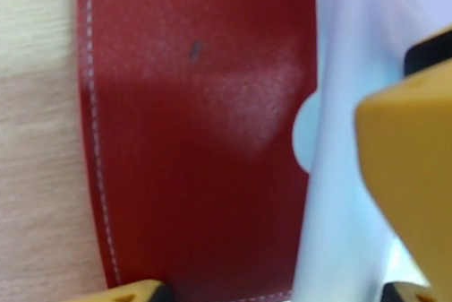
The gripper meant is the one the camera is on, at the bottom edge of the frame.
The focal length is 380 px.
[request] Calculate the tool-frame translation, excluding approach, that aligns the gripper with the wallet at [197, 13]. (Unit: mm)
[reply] 19 millimetres to the left, 66 millimetres up
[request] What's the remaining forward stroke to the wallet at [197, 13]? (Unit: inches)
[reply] 1 inch
